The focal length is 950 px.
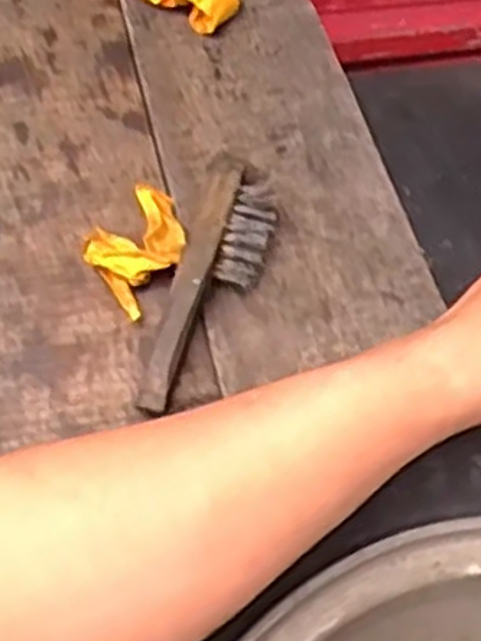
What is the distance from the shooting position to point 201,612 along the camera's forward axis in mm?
340

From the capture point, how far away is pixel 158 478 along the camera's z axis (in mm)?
341

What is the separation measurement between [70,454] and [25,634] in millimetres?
62

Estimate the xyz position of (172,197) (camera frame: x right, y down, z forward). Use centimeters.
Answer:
(-5.0, -9.2, 69.8)

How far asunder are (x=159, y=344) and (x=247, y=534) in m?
0.270

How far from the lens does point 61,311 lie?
24.65 inches

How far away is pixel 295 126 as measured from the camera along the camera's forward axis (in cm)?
74.1

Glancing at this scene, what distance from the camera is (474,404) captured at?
0.375 m

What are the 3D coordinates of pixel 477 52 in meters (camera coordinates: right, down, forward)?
(0.328, -0.372, 1.289)

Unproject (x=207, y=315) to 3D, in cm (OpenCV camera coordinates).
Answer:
(-2.2, -0.4, 63.6)

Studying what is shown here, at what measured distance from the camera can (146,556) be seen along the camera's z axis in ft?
1.077

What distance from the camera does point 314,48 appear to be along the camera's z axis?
785 millimetres

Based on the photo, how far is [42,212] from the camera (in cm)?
66.4

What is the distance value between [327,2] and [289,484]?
0.970m

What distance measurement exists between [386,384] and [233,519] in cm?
7.8

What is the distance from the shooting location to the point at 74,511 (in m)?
0.328
